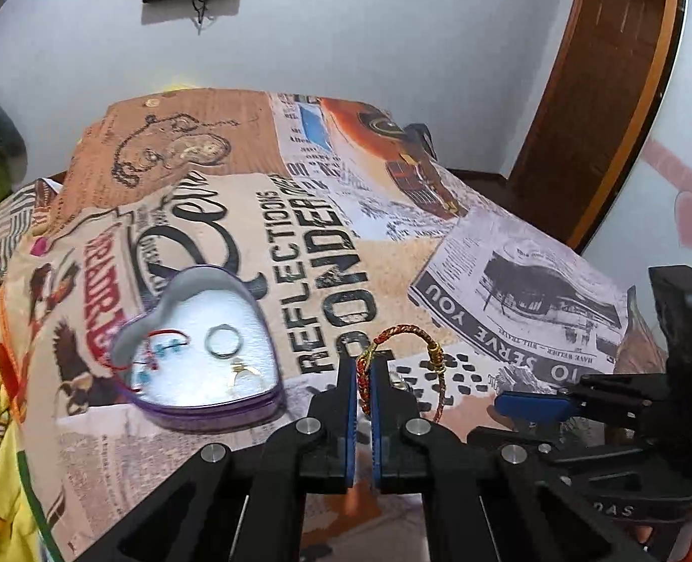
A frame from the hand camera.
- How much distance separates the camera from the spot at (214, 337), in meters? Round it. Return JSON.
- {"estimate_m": 0.17}
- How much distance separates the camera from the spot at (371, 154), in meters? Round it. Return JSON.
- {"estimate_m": 0.58}
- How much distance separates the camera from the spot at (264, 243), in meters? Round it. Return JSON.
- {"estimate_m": 0.24}
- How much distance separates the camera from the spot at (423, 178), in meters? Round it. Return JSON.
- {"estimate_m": 0.56}
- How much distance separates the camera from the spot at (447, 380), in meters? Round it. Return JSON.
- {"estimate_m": 0.21}
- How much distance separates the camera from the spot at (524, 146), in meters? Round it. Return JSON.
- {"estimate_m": 1.74}
